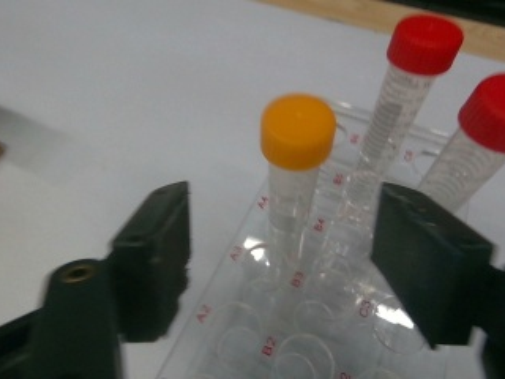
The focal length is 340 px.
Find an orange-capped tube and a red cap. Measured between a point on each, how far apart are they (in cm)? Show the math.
Orange-capped tube: pixel (299, 117), depth ~ 9.3 cm
Red cap: pixel (426, 40), depth ~ 10.4 cm
Difference across the image ~ 4.9 cm
Depth difference = 10.4 - 9.3 = 1.1 cm
Total distance = sqrt(difference across the image**2 + depth difference**2) = sqrt(4.9**2 + 1.1**2) = 5.0 cm
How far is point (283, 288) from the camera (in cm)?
12.3
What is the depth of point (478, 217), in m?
0.21
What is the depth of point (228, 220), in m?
0.21
